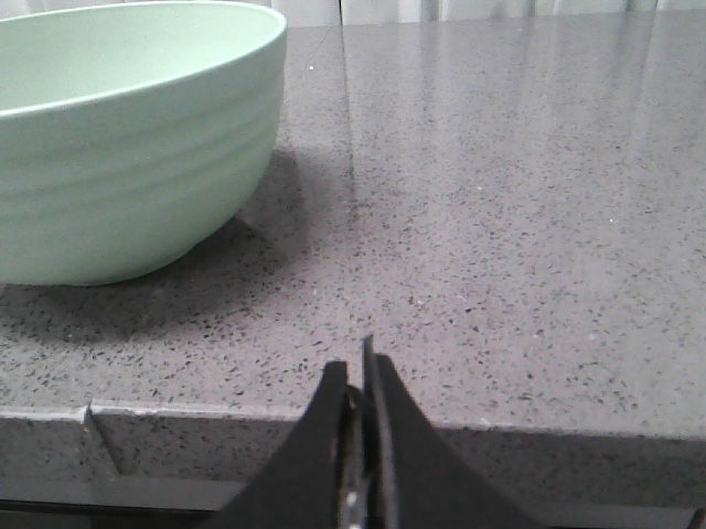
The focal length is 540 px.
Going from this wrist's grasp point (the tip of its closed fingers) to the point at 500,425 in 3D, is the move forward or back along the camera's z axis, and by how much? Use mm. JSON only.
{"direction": "forward", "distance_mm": 57}

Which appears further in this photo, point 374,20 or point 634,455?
point 374,20

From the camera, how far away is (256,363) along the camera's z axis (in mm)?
203

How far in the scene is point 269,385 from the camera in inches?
7.63

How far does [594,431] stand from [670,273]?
0.098 meters

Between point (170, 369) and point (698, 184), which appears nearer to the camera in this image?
point (170, 369)

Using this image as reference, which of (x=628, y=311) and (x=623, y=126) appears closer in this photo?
(x=628, y=311)

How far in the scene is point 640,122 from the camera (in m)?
0.372

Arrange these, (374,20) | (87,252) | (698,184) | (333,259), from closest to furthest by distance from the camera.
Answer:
(87,252) < (333,259) < (698,184) < (374,20)

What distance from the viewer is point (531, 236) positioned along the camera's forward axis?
0.263 metres

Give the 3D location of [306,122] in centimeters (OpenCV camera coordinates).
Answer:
(-3.3, -9.9, 41.9)

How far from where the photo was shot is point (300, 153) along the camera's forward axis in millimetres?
367

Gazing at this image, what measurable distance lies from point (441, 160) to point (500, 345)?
168 millimetres

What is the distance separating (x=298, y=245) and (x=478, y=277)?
0.089 meters

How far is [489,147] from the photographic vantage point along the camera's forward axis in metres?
0.355

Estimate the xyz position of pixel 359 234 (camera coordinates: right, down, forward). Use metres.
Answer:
(0.005, -0.009, 0.276)

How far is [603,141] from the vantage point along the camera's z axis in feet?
1.146

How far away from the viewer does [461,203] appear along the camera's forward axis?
29.5 centimetres

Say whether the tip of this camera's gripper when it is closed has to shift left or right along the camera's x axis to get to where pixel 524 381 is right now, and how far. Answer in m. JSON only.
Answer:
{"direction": "right", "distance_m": 0.057}

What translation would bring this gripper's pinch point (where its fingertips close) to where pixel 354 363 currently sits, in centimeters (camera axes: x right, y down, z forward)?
(-0.1, 0.9, 8.3)

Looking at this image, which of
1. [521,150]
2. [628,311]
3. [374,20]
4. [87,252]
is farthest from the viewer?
[374,20]

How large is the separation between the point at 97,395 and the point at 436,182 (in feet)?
0.684

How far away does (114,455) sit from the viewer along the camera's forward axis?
0.654 feet

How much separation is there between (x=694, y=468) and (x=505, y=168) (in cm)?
19.7

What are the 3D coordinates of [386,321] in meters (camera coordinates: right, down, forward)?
(0.015, 0.028, 0.218)

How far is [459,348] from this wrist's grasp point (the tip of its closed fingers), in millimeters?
95

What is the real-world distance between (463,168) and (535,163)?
0.043 m
